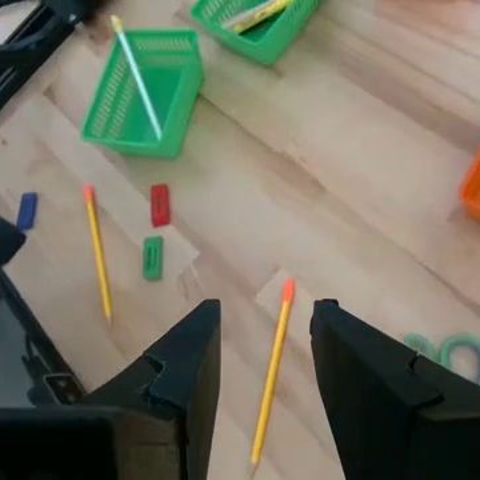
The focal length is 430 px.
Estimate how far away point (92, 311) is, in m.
0.495
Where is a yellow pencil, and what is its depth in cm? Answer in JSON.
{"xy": [90, 188], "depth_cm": 54.3}
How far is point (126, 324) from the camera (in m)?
0.477
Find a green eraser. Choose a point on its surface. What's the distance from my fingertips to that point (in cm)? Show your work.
Where the fingertips would meet: at (272, 317), depth: about 10.9 cm
Green eraser: at (151, 267), depth: about 48.1 cm
Forward = object depth - fingertip depth = 48.1 - 10.9 = 37.2 cm
Right of the fingertips: about -9.8 cm
Down from the fingertips: about 0.8 cm
Total distance = sqrt(forward^2 + right^2 + down^2) = sqrt(37.2^2 + (-9.8)^2 + 0.8^2) = 38.5 cm
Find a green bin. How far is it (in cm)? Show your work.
Position in the image: (116, 127)
Edge pixels: (102, 74), (194, 102)
Size in pixels = sqrt((194 - 102)^2 + (102 - 74)^2) = 96 px
Actual size: about 11.9 cm
Distance = focal length * actual size / size in pixels = 430 * 11.9 / 96 = 53.3 cm
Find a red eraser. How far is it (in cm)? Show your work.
Position in the image: (160, 207)
Edge pixels: (160, 184), (160, 226)
Size in pixels = 226 - 184 = 42 px
Actual size: about 5.0 cm
Distance = focal length * actual size / size in pixels = 430 * 5.0 / 42 = 51.2 cm
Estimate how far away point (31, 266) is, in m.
0.543
